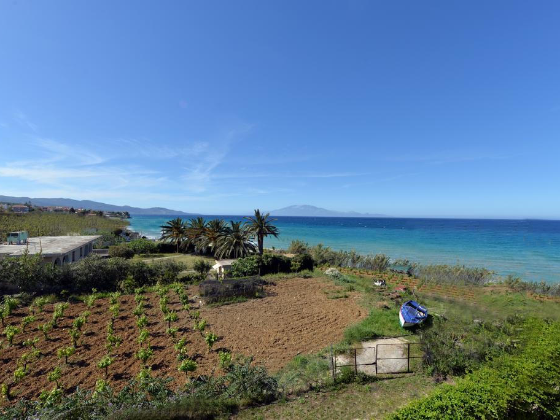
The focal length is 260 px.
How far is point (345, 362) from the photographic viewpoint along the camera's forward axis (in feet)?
31.5

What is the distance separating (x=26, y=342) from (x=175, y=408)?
8.71 m

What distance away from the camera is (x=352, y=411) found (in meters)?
6.90

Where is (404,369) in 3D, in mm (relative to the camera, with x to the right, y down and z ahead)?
(4561, 5842, 9127)

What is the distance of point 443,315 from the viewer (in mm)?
13857

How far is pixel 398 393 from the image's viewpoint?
7680mm

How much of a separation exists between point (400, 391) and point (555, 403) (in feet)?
12.0

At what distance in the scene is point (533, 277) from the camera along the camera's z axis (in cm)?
2885

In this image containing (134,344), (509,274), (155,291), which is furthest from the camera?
(509,274)

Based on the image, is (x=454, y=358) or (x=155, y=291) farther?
(x=155, y=291)

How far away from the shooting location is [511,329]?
10.0m

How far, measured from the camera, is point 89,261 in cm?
1908

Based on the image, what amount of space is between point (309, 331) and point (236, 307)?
536cm

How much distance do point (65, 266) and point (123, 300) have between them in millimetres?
6033

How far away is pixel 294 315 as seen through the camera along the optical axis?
14697mm

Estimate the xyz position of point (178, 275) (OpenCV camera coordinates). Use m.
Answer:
(-8.93, 5.88, 22.97)

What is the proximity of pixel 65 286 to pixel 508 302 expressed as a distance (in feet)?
94.5

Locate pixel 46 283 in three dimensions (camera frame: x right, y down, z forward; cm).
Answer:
(-1539, 490, 1733)

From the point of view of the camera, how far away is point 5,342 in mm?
11032

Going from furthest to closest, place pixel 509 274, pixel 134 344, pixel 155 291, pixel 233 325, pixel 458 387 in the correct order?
pixel 509 274, pixel 155 291, pixel 233 325, pixel 134 344, pixel 458 387

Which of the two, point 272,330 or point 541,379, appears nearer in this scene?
point 541,379

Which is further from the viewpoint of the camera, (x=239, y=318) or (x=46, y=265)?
(x=46, y=265)

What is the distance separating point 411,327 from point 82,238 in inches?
1450
